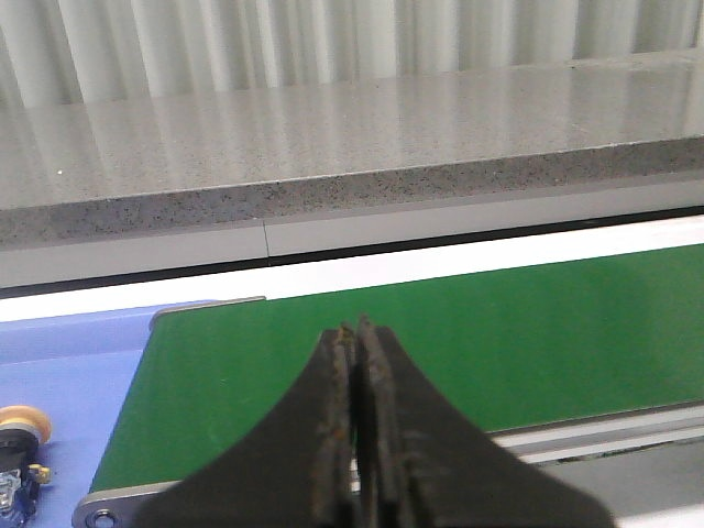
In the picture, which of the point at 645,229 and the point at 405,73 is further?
the point at 405,73

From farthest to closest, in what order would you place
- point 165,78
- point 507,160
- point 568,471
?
1. point 165,78
2. point 507,160
3. point 568,471

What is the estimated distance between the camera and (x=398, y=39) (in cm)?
105.0

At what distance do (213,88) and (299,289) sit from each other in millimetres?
635

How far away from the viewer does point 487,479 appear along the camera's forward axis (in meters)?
0.064

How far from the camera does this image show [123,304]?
20.81 inches

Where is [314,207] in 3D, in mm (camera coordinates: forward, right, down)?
(564, -41, -34)

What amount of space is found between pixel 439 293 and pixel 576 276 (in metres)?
0.098

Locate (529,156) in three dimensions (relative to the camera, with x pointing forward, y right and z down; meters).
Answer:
(0.568, 0.186, -0.087)

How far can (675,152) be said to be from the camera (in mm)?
593

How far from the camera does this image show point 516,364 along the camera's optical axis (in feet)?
0.985

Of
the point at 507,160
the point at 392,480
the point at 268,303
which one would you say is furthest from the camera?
the point at 507,160

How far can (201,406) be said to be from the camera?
29.2 cm

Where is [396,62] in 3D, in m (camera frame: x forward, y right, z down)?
(1.064, 0.086, -0.349)

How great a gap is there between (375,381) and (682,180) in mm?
641

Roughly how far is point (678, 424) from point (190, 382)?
258mm

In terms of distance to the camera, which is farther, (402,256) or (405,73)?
(405,73)

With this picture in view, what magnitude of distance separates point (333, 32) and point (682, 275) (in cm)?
82.0

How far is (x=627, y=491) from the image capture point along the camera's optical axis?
289 mm

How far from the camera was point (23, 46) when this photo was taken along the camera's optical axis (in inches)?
37.66

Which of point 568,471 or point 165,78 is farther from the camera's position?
point 165,78

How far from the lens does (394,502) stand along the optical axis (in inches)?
2.69

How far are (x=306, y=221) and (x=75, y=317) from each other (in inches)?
9.20
